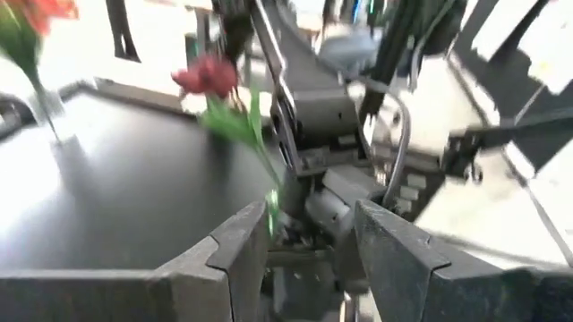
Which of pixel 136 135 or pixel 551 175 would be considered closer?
pixel 136 135

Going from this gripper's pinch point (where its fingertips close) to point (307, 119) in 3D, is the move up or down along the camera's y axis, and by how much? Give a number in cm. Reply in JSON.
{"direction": "up", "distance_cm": 5.7}

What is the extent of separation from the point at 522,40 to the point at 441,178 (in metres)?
2.82

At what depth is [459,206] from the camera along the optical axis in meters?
2.03

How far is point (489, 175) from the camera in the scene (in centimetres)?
235.0

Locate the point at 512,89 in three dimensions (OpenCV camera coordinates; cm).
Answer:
(203.2, -66.7, 259.7)

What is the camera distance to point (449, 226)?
6.178ft

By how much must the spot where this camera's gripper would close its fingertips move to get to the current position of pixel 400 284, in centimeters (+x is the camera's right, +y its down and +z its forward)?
(1.7, 1.1, -3.9)

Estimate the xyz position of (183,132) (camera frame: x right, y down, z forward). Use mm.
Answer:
(-249, -73, 690)

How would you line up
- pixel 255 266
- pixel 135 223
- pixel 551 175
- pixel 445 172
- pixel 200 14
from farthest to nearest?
pixel 551 175
pixel 200 14
pixel 445 172
pixel 135 223
pixel 255 266

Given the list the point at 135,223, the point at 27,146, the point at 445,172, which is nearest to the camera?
the point at 135,223

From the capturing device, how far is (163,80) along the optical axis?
84.2 cm

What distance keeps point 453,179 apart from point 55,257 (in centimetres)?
80.5

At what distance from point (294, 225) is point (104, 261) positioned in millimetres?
331

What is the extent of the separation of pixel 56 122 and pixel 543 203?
2.94m

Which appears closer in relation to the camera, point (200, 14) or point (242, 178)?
point (242, 178)

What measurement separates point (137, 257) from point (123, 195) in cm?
13.8

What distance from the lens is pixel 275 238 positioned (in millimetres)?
300

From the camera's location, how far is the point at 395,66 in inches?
22.07

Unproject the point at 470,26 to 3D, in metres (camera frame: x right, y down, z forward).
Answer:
(2.122, -1.598, 3.340)

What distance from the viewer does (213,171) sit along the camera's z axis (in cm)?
61.0

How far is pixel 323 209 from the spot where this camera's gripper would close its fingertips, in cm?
13.0

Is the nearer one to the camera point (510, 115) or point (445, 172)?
point (445, 172)

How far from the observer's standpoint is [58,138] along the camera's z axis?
0.61 metres

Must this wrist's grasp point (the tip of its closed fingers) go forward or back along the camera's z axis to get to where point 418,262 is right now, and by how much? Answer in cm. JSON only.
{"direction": "back", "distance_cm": 4.7}

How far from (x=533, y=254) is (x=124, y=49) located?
3417mm

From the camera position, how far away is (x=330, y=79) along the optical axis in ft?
0.96
